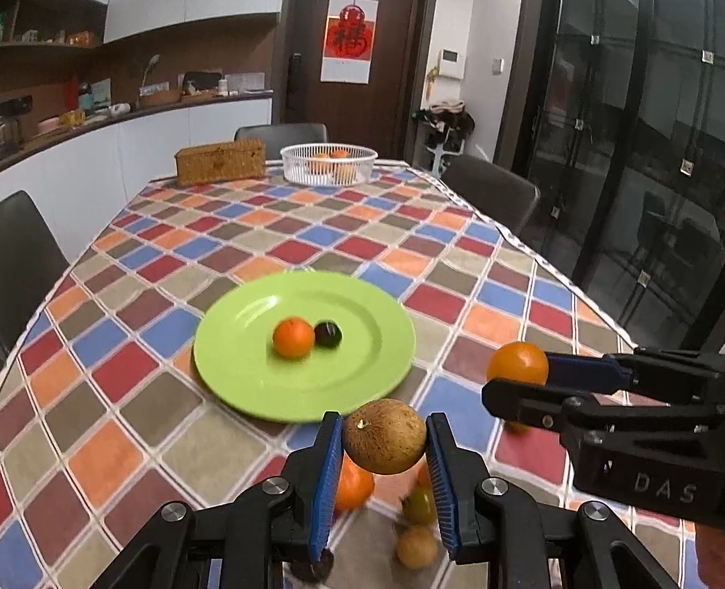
What's the length of the vector from point <430, 386> to point <178, 326> (centimeters)? Roughly is fine. 28 centimetres.
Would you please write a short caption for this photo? Robot grippers handle small round items over a colourful dining table in a kitchen.
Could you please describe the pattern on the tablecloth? It has a pattern of multicoloured diamonds or squares separated by pale lines.
Please give distance of the checked tablecloth @ <126, 457> from point <291, 104>. I need it in centimeters. Roughly is fine. 235 centimetres.
Checking: how far is point <211, 91> from my camera right now (centimeters)? Roughly is fine. 161 centimetres.
What's the depth of the checked tablecloth @ <126, 457> in this frame (centimeters)? Roughly is fine. 21 centimetres.
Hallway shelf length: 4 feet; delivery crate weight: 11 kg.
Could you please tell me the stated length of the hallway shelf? The hallway shelf is stated to be 4 feet long.
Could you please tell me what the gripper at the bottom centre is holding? It is holding a round, brown object between its two jaws.
